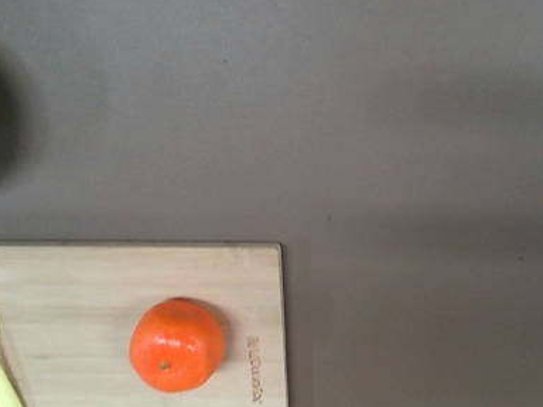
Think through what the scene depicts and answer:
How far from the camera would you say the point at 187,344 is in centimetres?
43.3

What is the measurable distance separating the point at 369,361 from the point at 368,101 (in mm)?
232

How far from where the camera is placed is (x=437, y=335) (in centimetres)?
47.2

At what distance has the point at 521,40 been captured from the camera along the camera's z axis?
15.90 inches

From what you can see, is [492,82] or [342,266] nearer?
[492,82]

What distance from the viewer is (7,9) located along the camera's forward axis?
454mm

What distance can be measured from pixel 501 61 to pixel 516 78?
0.059ft

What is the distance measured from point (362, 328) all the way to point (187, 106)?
0.24 meters

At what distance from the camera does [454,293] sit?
0.46 meters

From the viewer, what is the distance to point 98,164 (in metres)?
0.48

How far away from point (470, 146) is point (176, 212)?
24.9 centimetres

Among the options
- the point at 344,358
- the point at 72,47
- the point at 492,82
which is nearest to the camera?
the point at 492,82

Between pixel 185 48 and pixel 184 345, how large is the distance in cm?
22.9

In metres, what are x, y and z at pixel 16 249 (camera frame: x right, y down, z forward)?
(-0.216, 0.041, 0.493)

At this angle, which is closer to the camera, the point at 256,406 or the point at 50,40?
the point at 50,40

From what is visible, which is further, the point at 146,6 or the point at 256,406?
the point at 256,406

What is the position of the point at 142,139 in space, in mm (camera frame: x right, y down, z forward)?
(-103, -51, 465)

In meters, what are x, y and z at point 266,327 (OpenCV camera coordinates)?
(-0.004, 0.109, 0.478)

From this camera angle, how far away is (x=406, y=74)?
42.2 centimetres

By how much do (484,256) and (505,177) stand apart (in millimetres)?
69

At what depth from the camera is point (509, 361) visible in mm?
468

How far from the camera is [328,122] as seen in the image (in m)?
0.44

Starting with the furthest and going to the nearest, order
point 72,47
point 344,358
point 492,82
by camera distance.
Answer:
point 344,358
point 72,47
point 492,82
